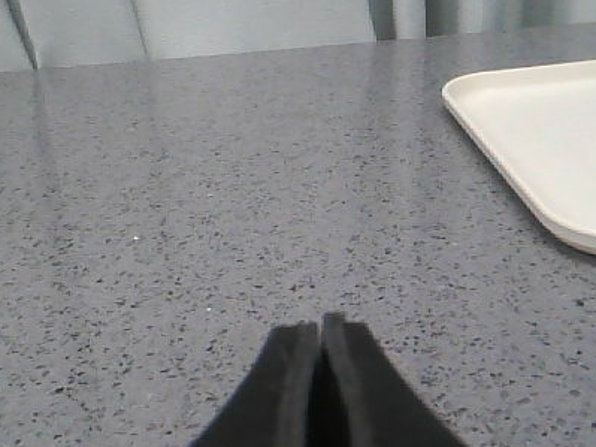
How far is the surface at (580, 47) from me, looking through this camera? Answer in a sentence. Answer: I'd say 53.8 centimeters.
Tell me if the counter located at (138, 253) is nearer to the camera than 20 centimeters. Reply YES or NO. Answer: NO
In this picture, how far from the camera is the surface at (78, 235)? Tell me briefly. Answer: 32.9 centimeters, roughly.
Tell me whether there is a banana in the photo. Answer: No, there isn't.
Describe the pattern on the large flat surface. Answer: It is covered in small dark and light speckles.
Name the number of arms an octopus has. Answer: Eight arms.
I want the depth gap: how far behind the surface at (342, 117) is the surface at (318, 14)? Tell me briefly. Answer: Something like 14.8 centimeters.
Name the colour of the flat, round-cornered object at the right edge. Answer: It is an off-white cream colour.
